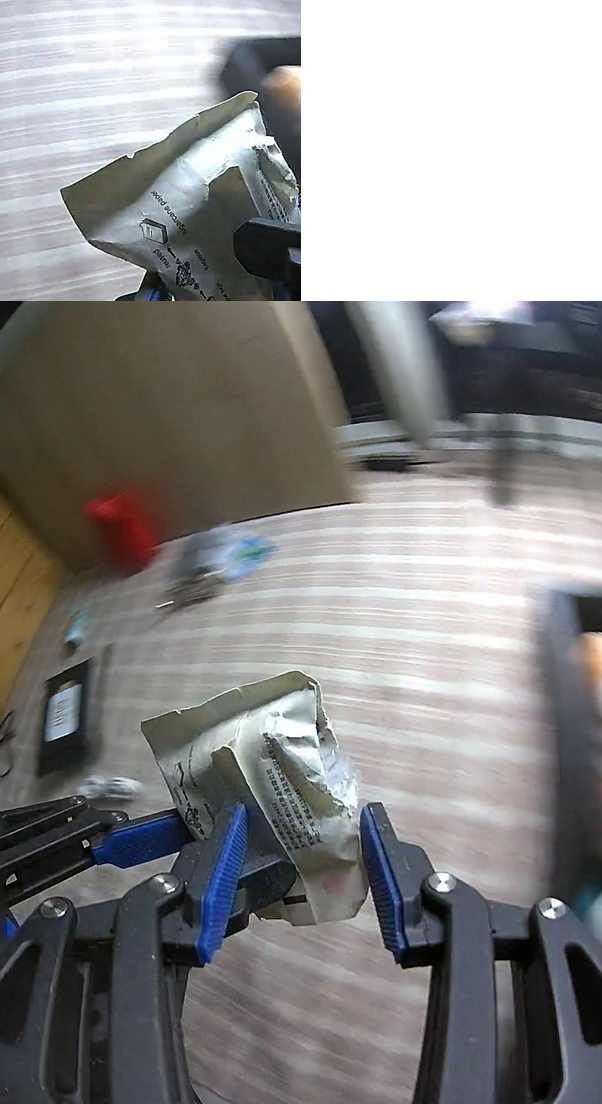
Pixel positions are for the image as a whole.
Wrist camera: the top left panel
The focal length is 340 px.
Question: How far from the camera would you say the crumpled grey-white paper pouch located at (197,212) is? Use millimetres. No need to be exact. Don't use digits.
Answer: one hundred millimetres

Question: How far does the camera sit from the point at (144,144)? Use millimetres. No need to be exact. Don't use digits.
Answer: two hundred forty-eight millimetres

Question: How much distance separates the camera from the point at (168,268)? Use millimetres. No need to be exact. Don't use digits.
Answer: ninety-eight millimetres

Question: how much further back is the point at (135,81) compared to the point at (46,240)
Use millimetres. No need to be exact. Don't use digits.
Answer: seventy-four millimetres

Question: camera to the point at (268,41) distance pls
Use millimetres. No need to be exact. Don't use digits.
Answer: two hundred sixty-eight millimetres

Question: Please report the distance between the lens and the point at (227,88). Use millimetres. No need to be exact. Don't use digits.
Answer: two hundred eighty-three millimetres

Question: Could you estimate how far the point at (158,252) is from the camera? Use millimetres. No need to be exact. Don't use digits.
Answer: ninety-eight millimetres

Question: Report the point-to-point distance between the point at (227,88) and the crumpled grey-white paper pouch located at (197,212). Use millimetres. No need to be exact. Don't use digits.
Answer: two hundred three millimetres

